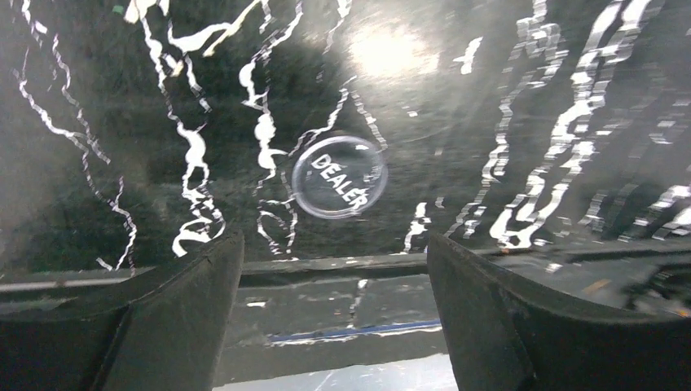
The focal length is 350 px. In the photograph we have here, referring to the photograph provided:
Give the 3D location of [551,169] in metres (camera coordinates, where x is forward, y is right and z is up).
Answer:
(0.221, 0.134, 0.019)

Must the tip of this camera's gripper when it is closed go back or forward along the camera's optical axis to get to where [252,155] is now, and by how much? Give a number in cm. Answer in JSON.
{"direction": "forward", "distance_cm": 2.3}

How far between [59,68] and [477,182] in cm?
21.2

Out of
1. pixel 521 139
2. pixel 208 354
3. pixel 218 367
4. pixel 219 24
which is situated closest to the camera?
pixel 208 354

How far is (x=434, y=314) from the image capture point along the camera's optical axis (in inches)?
11.90

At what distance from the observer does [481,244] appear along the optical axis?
254 millimetres

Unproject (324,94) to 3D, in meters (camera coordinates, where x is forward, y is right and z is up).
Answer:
(0.161, -0.007, 0.048)

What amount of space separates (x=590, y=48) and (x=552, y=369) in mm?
176

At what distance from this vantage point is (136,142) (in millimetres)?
157

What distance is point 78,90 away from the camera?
0.457 feet

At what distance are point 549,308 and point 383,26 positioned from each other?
0.12 m

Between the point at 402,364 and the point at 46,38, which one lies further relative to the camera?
the point at 402,364

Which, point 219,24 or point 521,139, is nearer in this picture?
point 219,24

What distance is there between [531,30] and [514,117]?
4.5 centimetres

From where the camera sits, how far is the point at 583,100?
0.19 metres

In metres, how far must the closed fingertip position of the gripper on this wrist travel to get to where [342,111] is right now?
0.06

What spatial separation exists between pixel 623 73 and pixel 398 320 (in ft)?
0.74

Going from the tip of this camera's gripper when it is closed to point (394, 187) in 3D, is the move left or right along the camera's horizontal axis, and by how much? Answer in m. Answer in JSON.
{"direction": "right", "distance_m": 0.034}

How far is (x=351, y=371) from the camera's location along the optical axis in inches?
13.00

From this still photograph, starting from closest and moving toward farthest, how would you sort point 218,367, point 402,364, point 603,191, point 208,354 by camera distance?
1. point 208,354
2. point 603,191
3. point 218,367
4. point 402,364

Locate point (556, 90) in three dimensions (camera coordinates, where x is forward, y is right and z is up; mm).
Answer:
(185, 115, 58)

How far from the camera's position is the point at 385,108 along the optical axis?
0.564 ft

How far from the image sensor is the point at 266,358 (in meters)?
0.29

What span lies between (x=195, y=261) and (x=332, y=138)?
3.69 inches

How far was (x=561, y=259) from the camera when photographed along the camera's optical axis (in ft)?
0.96

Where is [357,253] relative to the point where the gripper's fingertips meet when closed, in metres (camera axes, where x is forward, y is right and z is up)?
(0.084, 0.014, -0.019)

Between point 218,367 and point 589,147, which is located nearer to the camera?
point 589,147
